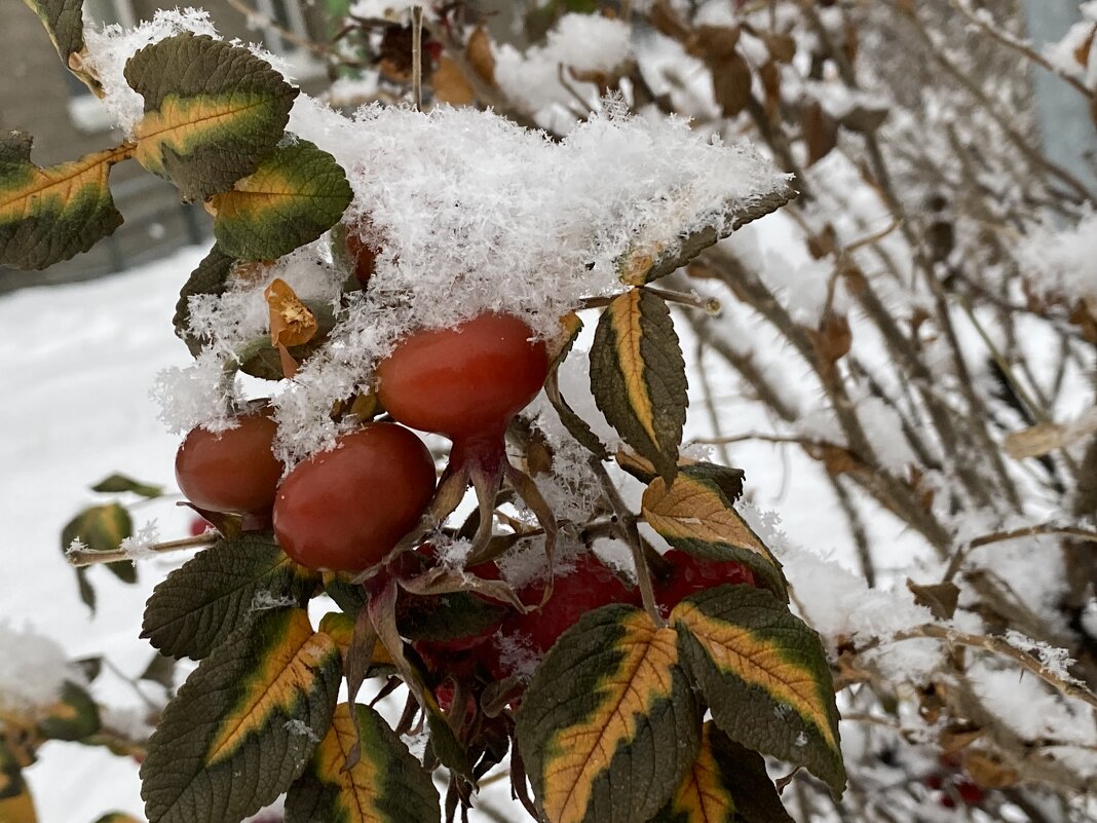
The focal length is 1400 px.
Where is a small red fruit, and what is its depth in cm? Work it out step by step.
Location: (463, 377)
Endpoints: (377, 396), (546, 358)
Size in the image = sqrt((546 - 377)**2 + (396 - 358)**2) = 173 px
Real size ~ 2.2 cm
Distance from the camera = focal length * real size / size in the image = 1400 * 2.2 / 173 = 17.8 cm
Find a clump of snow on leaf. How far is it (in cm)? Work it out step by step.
Location: (499, 226)
Endpoints: (275, 402), (745, 147)
Size in the image = sqrt((745 - 275)**2 + (402 - 147)**2) = 535 px
Real size ~ 7.0 cm
Distance from the camera = focal length * real size / size in the image = 1400 * 7.0 / 535 = 18.3 cm
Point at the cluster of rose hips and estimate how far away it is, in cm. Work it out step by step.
Location: (404, 488)
Endpoints: (193, 432), (751, 581)
Size in the image = sqrt((751 - 193)**2 + (581 - 432)**2) = 578 px
Real size ~ 7.5 cm
Distance from the camera = focal length * real size / size in the image = 1400 * 7.5 / 578 = 18.2 cm
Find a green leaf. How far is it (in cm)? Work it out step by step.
Location: (762, 676)
Endpoints: (698, 593), (843, 786)
Size in the image = sqrt((843 - 698)**2 + (786 - 593)**2) = 241 px
Real size ~ 3.1 cm
Distance from the camera = focal length * real size / size in the image = 1400 * 3.1 / 241 = 18.0 cm
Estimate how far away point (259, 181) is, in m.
0.183
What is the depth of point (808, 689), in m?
0.176
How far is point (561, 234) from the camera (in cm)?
18.5
